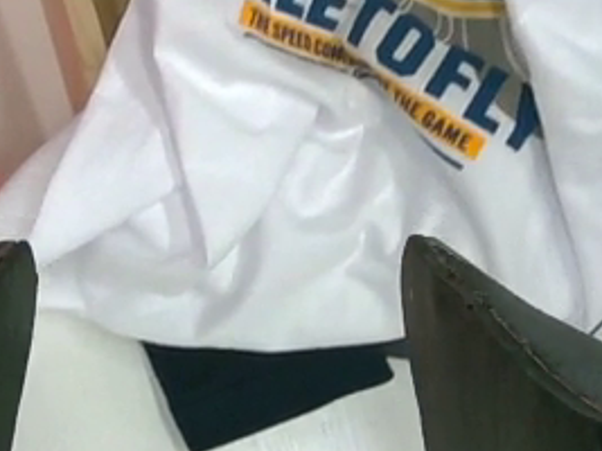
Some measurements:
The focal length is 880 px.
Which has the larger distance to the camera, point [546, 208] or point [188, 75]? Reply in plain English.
point [546, 208]

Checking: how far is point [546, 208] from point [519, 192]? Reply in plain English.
About 18 millimetres apart.

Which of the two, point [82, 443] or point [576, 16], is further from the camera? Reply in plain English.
Farther: point [82, 443]

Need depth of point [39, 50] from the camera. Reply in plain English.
Approximately 456 millimetres.

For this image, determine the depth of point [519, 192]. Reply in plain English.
395 millimetres or so.

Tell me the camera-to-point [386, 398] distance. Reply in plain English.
Roughly 462 millimetres from the viewpoint.

